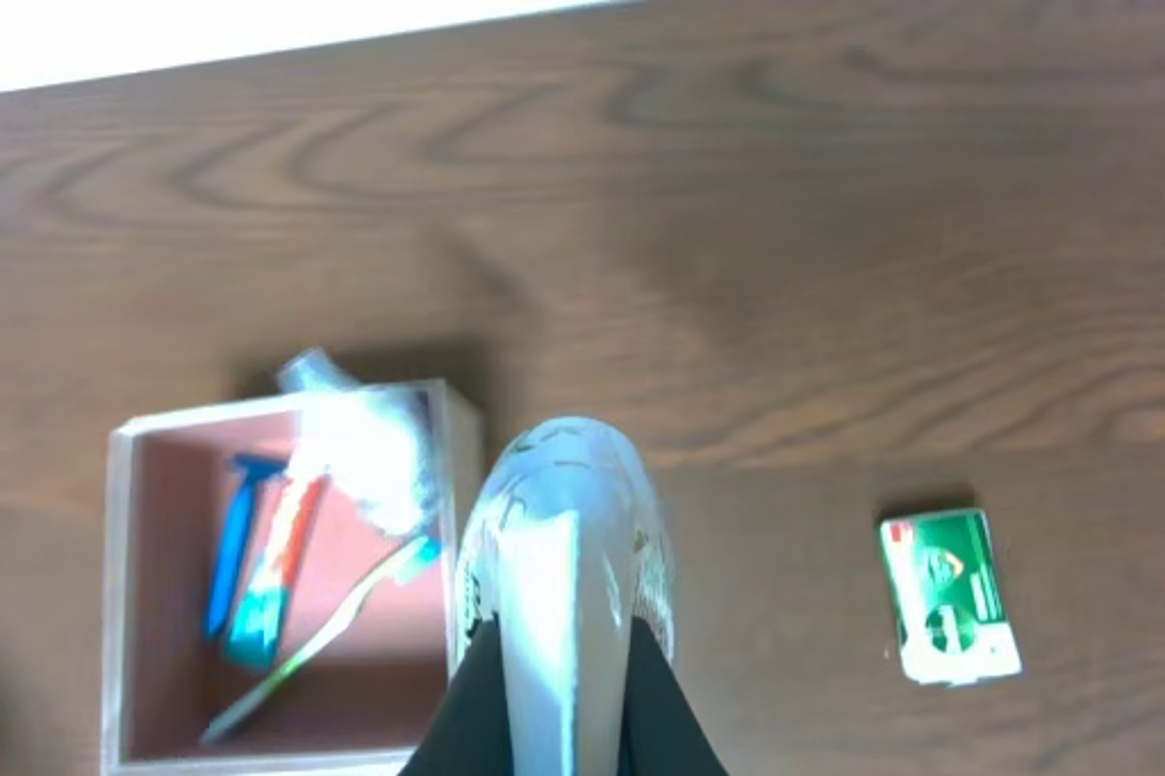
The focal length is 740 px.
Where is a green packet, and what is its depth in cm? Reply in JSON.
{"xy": [954, 633], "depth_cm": 39.6}
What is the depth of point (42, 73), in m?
0.58
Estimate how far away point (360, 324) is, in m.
0.51
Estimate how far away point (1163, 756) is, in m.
0.40
